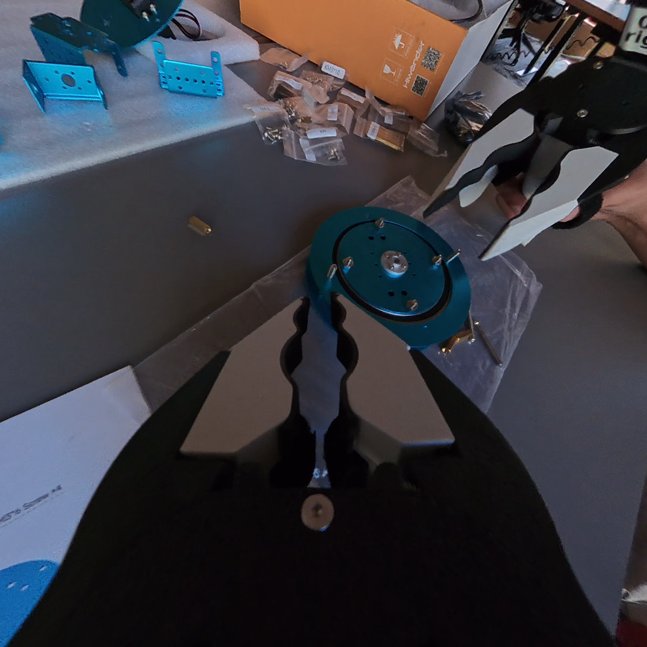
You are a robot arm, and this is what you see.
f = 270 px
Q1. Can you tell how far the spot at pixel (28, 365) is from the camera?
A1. 13.8 centimetres

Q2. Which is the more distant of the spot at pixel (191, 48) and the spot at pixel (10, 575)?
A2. the spot at pixel (191, 48)

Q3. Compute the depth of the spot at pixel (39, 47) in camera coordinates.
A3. 22.5 centimetres

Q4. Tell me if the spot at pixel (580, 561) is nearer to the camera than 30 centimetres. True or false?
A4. true

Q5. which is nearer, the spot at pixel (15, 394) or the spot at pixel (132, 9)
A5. the spot at pixel (15, 394)

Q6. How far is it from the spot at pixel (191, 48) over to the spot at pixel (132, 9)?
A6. 5.5 centimetres

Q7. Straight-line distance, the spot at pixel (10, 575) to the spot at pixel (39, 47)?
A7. 36.6 centimetres

